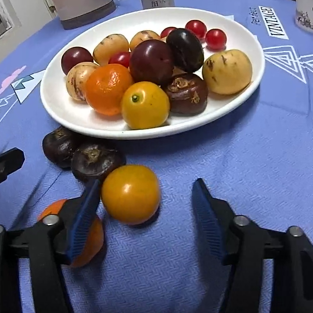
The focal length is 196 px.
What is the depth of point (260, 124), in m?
0.152
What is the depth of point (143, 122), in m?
0.135
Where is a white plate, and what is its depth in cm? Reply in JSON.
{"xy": [257, 74], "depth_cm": 14.3}
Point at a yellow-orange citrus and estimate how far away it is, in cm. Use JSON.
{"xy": [130, 193], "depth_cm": 10.7}
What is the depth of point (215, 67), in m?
0.141
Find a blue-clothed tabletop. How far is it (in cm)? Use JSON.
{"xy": [307, 163], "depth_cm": 11.8}
